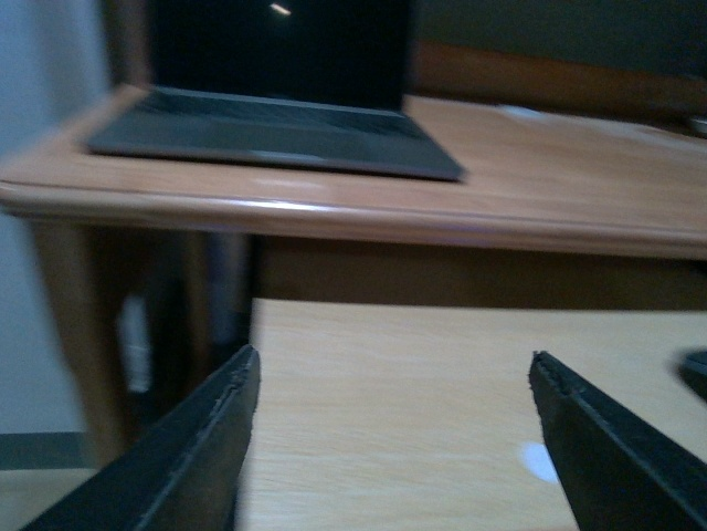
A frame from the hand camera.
By how much should the gripper move forward to bring its tips level with the mouse at 696,368, in centimeters? A rough figure will do. 17 cm.
quick check: the mouse at 696,368 left or right of the tool tip Right.
